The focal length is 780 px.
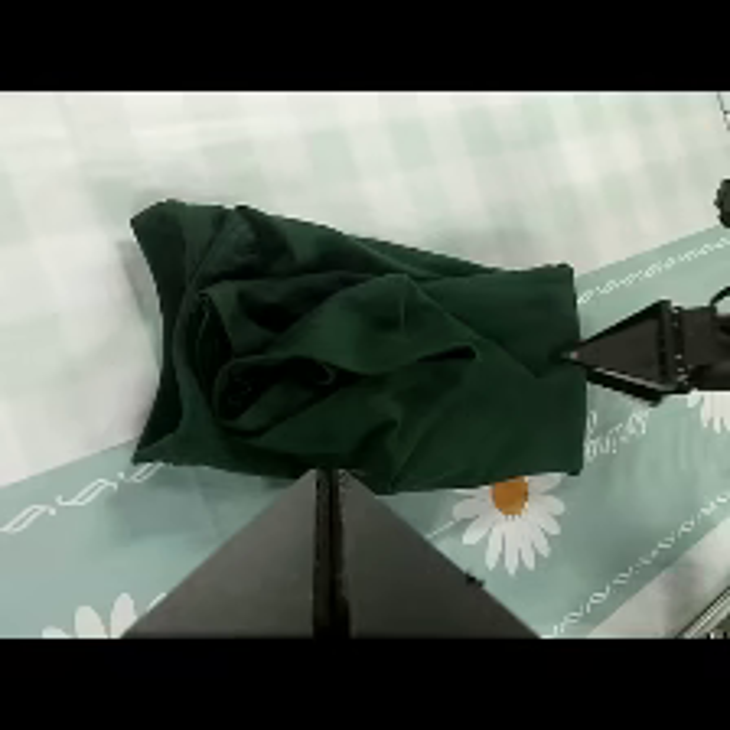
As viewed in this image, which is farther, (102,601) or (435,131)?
(435,131)

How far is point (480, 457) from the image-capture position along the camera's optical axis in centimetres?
51.5

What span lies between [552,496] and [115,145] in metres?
0.400

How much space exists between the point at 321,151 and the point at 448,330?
0.527 ft

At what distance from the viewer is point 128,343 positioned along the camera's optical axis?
17.05 inches

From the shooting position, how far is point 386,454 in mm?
463

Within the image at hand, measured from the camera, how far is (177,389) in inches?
17.11

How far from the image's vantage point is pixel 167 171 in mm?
464

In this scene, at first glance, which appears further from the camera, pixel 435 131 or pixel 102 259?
pixel 435 131

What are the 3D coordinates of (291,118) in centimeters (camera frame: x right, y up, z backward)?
(-3.2, 17.2, -52.0)

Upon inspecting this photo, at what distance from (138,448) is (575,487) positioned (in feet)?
1.174

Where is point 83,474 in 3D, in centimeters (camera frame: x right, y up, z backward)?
(-13.4, -5.0, -40.7)

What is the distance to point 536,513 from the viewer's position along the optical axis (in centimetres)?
58.9

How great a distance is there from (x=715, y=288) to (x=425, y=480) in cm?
45.5

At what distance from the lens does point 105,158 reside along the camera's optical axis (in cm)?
44.3

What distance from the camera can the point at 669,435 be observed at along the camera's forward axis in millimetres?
700

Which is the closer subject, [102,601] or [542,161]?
[102,601]

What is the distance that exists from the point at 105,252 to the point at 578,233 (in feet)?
1.357

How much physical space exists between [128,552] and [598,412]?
40.6 cm

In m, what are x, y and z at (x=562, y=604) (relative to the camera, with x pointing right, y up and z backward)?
(0.167, -0.171, -0.590)

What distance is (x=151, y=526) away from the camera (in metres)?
0.423
